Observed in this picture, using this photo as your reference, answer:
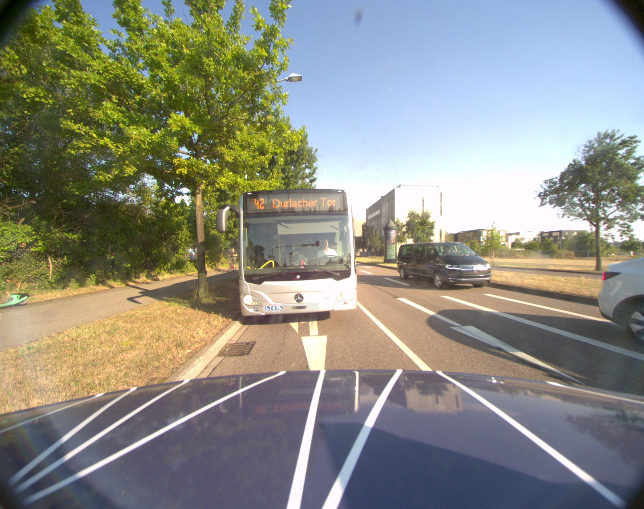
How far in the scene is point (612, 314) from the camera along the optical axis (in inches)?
145

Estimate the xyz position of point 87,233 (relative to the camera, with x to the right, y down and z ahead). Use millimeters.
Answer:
(-11000, -1075, 10554)

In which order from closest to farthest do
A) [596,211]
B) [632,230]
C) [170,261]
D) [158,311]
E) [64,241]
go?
[158,311]
[64,241]
[170,261]
[632,230]
[596,211]

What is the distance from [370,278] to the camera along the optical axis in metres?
14.1

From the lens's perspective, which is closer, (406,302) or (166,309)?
(166,309)

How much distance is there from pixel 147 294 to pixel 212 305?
391cm

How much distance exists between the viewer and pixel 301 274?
4390mm

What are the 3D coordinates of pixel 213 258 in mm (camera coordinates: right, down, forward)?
(-9188, 101, 18952)

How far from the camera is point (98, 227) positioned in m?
8.89

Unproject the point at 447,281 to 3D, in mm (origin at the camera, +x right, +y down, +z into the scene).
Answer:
(4610, 902, 8410)

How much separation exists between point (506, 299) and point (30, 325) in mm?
12455

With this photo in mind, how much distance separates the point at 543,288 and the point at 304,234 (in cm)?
933

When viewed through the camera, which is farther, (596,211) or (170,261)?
(596,211)

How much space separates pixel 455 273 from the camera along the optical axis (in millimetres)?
8346

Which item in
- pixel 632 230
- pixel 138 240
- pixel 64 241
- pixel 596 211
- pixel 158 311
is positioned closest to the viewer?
pixel 158 311

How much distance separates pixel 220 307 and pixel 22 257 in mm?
6307

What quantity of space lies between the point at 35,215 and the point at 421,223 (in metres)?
51.2

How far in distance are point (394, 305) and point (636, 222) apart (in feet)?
80.2

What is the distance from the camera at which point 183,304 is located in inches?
276

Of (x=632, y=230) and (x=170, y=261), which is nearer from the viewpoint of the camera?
(x=170, y=261)

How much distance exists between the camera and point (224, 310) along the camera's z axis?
20.2ft

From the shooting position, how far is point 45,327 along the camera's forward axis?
188 inches

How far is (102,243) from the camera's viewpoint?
363 inches
